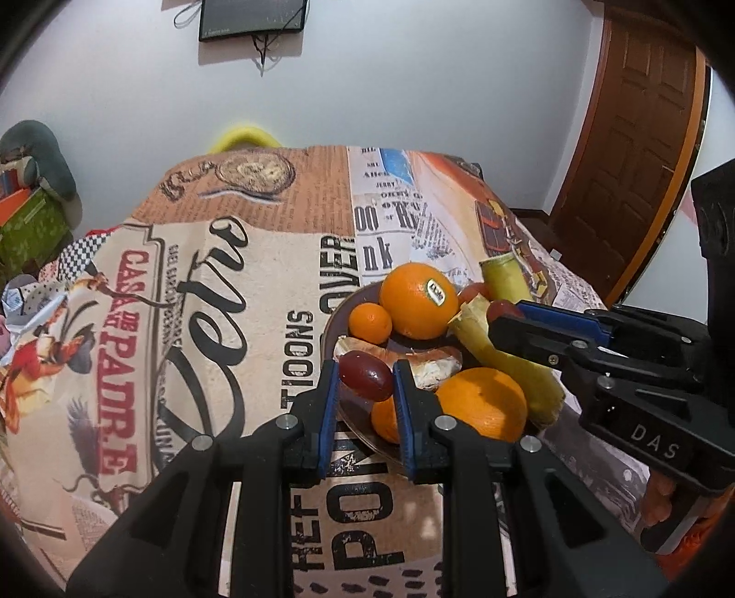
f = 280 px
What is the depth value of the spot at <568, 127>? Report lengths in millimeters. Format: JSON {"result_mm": 1394}
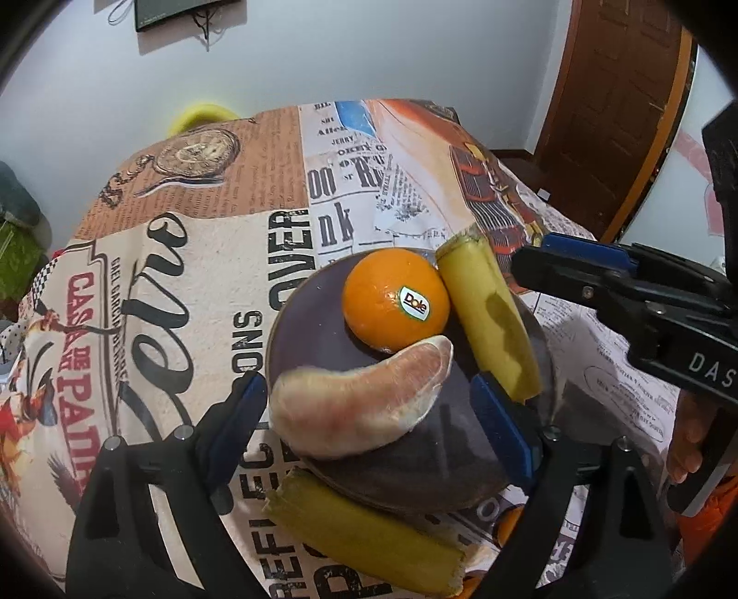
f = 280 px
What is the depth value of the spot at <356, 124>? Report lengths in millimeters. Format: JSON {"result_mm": 368}
